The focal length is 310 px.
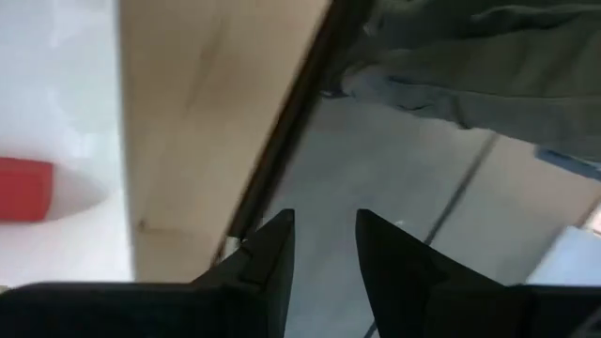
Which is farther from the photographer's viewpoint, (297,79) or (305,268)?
(305,268)

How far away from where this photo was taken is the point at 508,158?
4.967ft

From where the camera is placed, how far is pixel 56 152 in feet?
0.462

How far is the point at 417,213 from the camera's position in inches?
56.54

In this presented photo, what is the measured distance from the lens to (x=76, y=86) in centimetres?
13.3

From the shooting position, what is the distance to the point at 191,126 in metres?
0.166

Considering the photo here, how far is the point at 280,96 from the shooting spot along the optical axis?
179mm

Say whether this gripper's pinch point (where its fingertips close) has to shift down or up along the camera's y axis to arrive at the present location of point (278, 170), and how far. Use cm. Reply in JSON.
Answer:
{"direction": "up", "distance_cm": 2.0}

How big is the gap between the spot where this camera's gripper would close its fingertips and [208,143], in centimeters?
9.7

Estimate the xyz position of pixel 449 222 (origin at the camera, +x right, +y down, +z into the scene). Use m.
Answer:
(0.753, 0.263, 1.552)

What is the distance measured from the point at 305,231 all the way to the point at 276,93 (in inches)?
41.82

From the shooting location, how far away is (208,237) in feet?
0.659

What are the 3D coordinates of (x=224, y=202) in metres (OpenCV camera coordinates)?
(-0.050, 0.019, 0.194)

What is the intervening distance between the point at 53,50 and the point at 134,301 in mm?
140

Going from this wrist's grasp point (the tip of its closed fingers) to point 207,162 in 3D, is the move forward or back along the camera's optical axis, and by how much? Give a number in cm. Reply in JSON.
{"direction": "forward", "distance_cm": 6.9}

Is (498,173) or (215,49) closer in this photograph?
(215,49)

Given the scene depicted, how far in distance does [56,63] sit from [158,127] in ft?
0.158

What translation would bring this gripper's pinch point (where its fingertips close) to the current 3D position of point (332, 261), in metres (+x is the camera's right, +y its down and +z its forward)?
(0.123, 0.374, 1.223)

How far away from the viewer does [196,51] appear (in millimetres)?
151

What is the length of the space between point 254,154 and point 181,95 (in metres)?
0.054

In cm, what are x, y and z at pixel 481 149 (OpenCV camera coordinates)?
(84.6, -10.4, 142.9)

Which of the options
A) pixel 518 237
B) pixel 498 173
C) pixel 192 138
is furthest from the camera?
pixel 518 237

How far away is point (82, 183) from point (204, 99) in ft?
0.247

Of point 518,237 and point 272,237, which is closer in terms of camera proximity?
point 272,237

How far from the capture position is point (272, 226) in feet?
0.290

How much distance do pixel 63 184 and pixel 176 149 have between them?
0.183ft

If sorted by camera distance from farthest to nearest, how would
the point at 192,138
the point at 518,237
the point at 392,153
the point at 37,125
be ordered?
the point at 518,237
the point at 392,153
the point at 192,138
the point at 37,125
